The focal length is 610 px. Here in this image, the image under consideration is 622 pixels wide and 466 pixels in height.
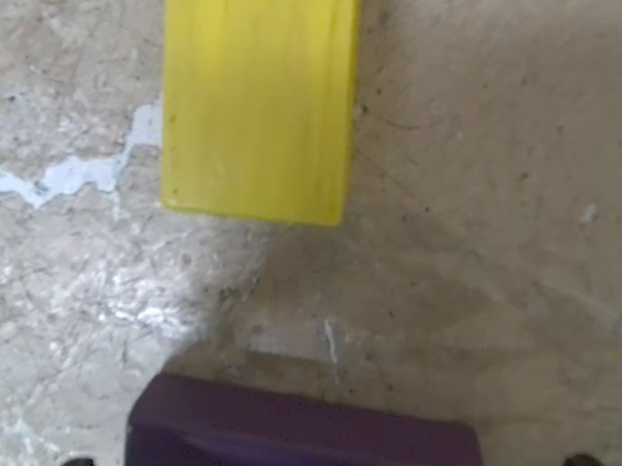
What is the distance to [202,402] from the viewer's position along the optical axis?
0.115 m

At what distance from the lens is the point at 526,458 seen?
0.118 meters

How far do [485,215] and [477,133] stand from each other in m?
0.013

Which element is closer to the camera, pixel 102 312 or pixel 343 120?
pixel 343 120

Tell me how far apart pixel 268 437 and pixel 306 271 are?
0.087 ft

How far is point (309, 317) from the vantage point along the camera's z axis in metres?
0.115

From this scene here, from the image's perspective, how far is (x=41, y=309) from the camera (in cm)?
12.3

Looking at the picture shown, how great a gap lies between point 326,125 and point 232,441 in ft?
0.173

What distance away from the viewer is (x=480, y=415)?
11.6 centimetres

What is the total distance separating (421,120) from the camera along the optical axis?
102 mm

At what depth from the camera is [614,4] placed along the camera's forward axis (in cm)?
9.3

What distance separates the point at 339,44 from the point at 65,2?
0.171ft

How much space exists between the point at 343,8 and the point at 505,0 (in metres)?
0.029

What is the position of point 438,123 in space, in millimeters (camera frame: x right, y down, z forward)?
(22, -18, 102)

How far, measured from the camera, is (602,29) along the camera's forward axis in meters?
0.095

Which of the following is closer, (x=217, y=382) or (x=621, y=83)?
(x=621, y=83)

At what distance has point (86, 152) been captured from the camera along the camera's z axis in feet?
0.367

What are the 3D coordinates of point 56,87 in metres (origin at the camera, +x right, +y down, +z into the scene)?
(-0.046, -0.025, 0.109)

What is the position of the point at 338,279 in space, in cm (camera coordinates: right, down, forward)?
(0.5, 0.7, 11.2)

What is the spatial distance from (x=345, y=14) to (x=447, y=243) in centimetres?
4.2

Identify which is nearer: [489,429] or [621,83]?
[621,83]
